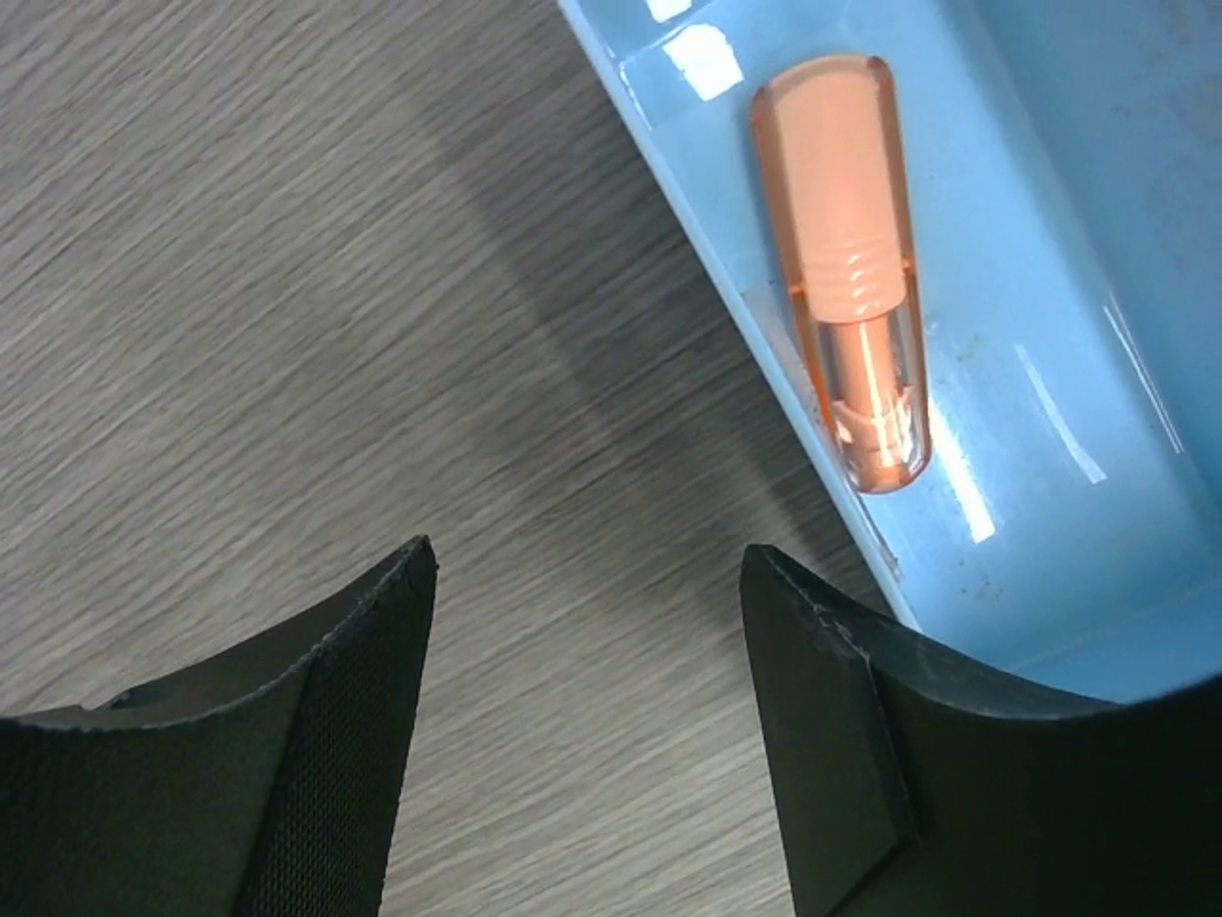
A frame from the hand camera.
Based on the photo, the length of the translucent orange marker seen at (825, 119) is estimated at 8 cm.
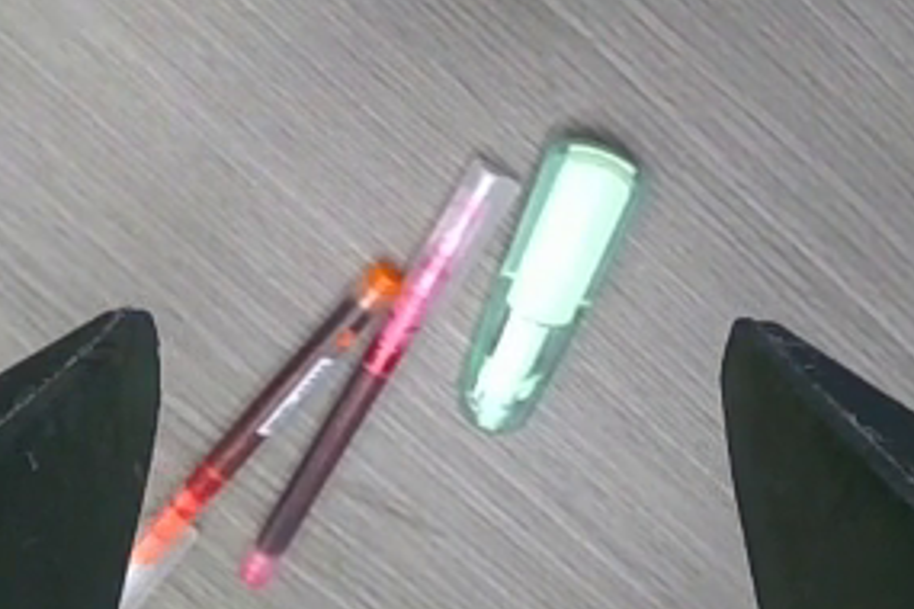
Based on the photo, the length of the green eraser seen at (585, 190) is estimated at 9 cm.
